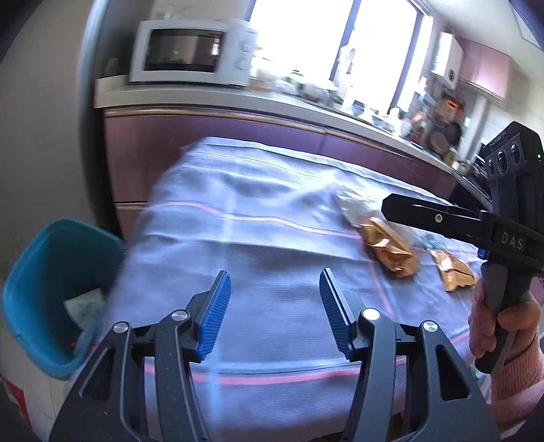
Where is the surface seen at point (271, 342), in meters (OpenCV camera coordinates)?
(-0.001, 0.084, 0.129)

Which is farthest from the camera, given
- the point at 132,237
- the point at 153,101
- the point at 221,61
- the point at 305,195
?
the point at 221,61

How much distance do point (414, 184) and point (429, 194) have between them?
75.4 centimetres

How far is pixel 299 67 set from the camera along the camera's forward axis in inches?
41.50

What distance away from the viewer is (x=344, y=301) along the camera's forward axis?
85 mm

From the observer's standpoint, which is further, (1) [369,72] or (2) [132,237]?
(1) [369,72]

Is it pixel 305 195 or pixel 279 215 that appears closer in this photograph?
pixel 279 215

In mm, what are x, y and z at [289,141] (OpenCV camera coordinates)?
(58, -260, 660)

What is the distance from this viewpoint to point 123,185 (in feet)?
1.81

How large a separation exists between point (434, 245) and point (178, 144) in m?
0.67

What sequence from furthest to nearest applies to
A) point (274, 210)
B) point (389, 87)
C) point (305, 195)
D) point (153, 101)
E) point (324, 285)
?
point (389, 87), point (153, 101), point (305, 195), point (274, 210), point (324, 285)

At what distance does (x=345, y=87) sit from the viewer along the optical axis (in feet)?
3.47

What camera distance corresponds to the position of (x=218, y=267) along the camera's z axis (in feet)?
0.54

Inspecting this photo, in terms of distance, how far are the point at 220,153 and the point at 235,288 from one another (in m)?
0.25

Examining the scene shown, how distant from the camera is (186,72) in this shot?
554mm

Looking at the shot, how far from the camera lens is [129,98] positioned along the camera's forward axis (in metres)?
0.40

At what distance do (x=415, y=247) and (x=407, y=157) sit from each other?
90.1 centimetres

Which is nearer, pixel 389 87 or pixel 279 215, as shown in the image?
pixel 279 215

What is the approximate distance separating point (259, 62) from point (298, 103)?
453mm

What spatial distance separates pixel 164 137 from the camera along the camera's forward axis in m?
0.51

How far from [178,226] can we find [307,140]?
606mm

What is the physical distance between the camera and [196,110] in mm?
499

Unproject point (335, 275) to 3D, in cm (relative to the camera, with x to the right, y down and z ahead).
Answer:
(6.1, 5.3, 19.3)
